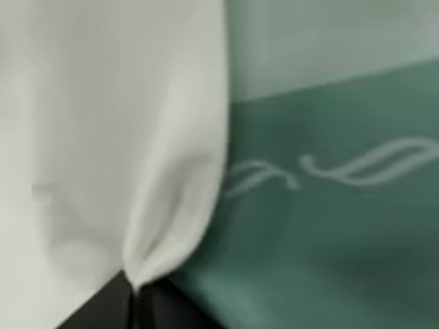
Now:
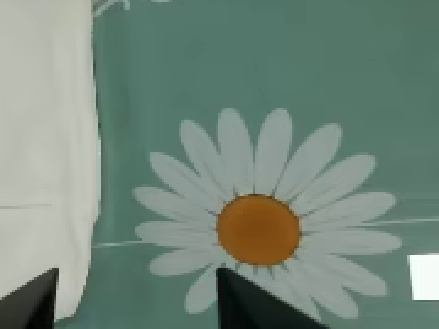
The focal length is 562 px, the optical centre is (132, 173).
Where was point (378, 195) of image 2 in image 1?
out of view
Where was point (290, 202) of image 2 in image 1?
out of view
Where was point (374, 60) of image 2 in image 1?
out of view
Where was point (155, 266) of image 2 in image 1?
out of view
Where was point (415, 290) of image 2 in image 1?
out of view
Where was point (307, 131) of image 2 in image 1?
out of view
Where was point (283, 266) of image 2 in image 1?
out of view
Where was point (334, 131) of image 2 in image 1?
out of view
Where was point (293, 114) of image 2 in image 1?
out of view
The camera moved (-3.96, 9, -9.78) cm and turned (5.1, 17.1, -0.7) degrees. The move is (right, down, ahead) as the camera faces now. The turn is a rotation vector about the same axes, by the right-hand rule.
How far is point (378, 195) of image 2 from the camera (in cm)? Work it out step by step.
Match in image 1: out of view, so can't triangulate
Depth ≈ 24.6 cm
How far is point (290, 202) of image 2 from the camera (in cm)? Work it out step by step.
Match in image 1: out of view, so can't triangulate
Depth ≈ 25.8 cm
